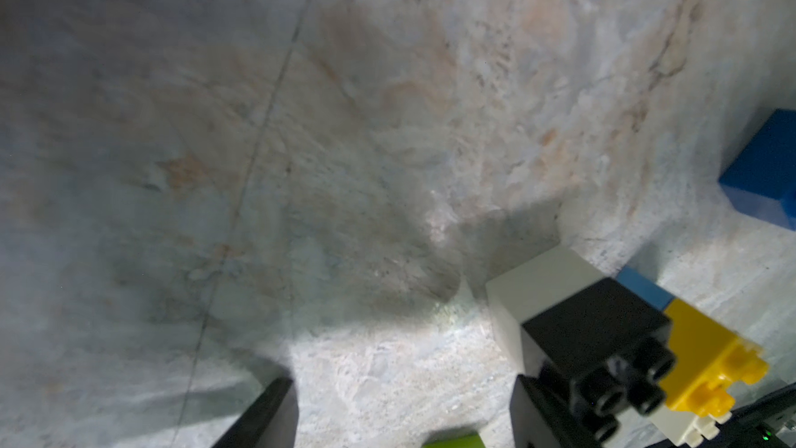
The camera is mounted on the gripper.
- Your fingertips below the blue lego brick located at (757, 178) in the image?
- yes
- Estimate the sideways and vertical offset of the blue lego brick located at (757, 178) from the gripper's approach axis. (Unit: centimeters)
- right: 13.4 centimeters / up: 5.0 centimeters
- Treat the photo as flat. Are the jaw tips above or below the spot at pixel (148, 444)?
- above
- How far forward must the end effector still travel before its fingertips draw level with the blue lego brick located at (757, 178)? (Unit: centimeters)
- ~4.7 centimeters
